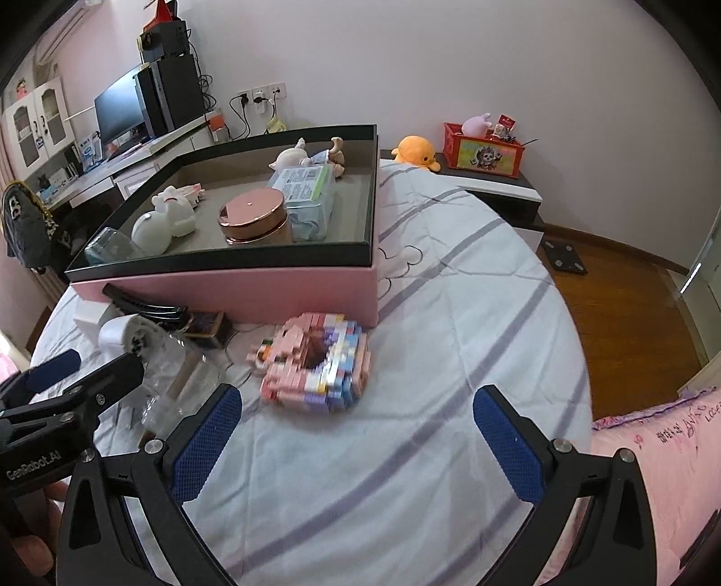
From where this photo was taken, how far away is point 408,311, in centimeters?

I'd estimate 16.6 centimeters.

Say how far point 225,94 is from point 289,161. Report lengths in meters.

About 1.283 meters apart.

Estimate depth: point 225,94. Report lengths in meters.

Close to 0.957 meters.

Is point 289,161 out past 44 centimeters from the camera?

no

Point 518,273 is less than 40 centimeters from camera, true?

yes

